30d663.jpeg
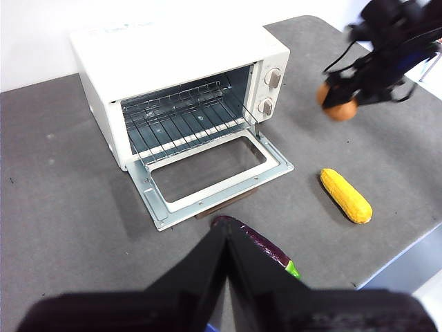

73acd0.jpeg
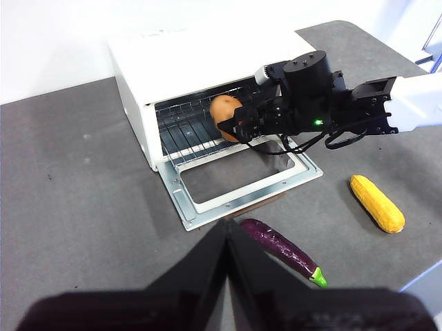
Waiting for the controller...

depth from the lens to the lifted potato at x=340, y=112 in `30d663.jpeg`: 0.614 metres
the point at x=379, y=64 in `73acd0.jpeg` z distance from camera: 0.935 metres
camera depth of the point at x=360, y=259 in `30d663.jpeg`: 0.563 metres
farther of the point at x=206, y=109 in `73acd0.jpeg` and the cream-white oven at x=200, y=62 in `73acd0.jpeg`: the point at x=206, y=109 in `73acd0.jpeg`
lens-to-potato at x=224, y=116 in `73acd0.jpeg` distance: 0.591 metres
